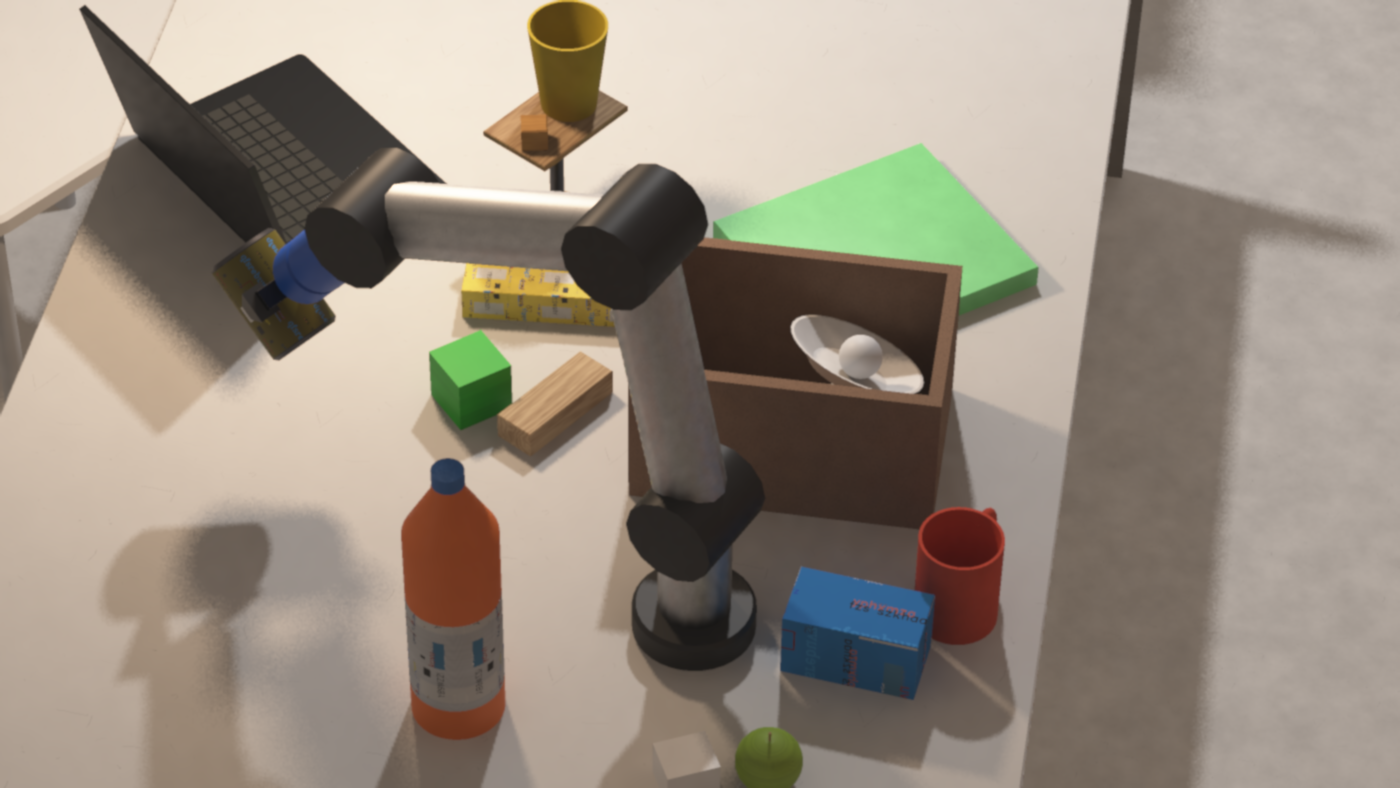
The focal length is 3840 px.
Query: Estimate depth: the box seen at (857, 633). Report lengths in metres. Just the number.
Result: 3.55
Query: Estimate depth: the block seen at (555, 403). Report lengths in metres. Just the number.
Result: 3.82
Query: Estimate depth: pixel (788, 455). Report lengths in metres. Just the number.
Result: 3.70
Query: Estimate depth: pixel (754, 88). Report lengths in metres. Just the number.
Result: 4.22
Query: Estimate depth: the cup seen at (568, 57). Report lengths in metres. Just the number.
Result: 3.90
